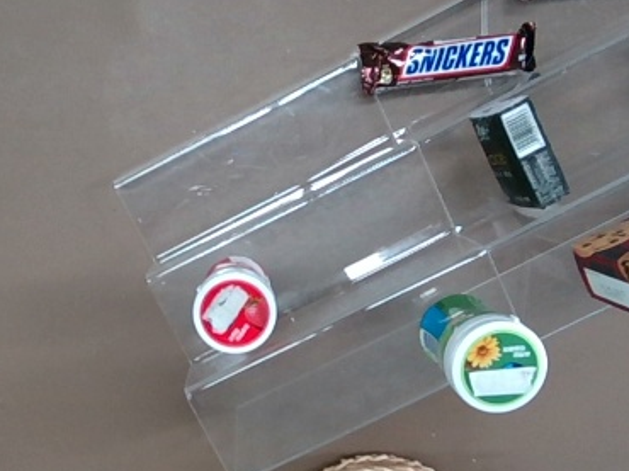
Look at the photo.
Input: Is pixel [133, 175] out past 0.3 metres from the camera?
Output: yes
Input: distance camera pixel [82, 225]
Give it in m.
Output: It's 0.563 metres away.
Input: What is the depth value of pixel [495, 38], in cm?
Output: The camera is 53.1 centimetres from pixel [495, 38].
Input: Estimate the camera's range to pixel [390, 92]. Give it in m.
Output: 0.564 metres, roughly.
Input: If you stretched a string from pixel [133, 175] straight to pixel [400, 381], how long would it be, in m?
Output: Estimated: 0.275 metres.
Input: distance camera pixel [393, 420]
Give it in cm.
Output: I'd estimate 61.2 centimetres.
